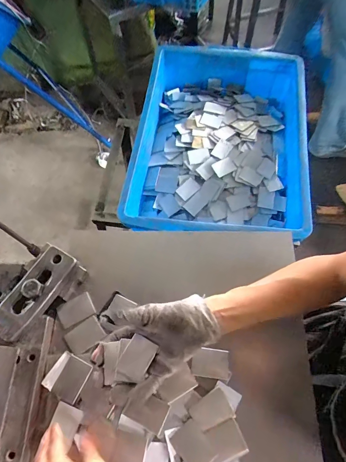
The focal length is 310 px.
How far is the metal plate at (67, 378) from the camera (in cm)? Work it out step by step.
Edge pixels: (80, 358), (58, 398)
Real span ≈ 6.0 cm
Apparent span = √((80 - 58)² + (398 - 358)²) = 46 px
Distance = focal length · real span / apparent span = 310 · 6.0 / 46 = 40.4 cm
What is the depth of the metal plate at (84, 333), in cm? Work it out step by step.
Edge pixels: (68, 347), (99, 324)
Real span ≈ 5.4 cm
Apparent span = √((99 - 68)² + (347 - 324)²) = 39 px
Distance = focal length · real span / apparent span = 310 · 5.4 / 39 = 42.9 cm
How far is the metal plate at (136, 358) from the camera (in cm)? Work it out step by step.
Edge pixels: (140, 335), (118, 382)
Real span ≈ 6.3 cm
Apparent span = √((140 - 118)² + (382 - 335)²) = 52 px
Distance = focal length · real span / apparent span = 310 · 6.3 / 52 = 37.6 cm
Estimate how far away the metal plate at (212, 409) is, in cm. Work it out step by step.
Edge pixels: (192, 418), (228, 400)
Real span ≈ 5.0 cm
Apparent span = √((228 - 192)² + (418 - 400)²) = 40 px
Distance = focal length · real span / apparent span = 310 · 5.0 / 40 = 38.8 cm
